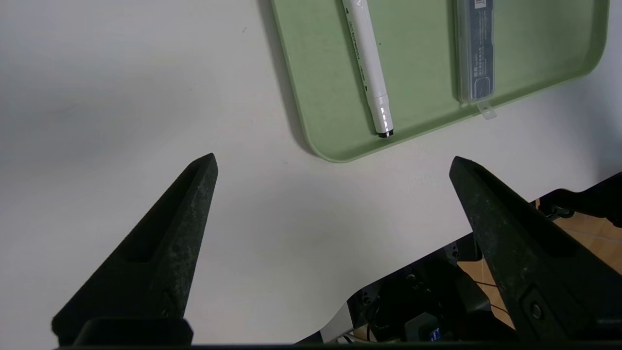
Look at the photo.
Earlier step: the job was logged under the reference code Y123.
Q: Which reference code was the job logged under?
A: Y123
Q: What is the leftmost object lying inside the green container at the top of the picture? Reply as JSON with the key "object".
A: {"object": "white marker"}
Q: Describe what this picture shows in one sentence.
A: Two dark gripper fingers are open above a white table, with a green tray at the top holding a white marker and a clear-and-grey plastic case.
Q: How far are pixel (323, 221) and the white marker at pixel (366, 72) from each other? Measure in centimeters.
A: Approximately 13 cm
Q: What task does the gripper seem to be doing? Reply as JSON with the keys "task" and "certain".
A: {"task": "possibly picking up items from a tray or placing them in it", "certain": false}
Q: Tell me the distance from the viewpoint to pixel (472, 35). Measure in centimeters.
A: Approximately 28 cm
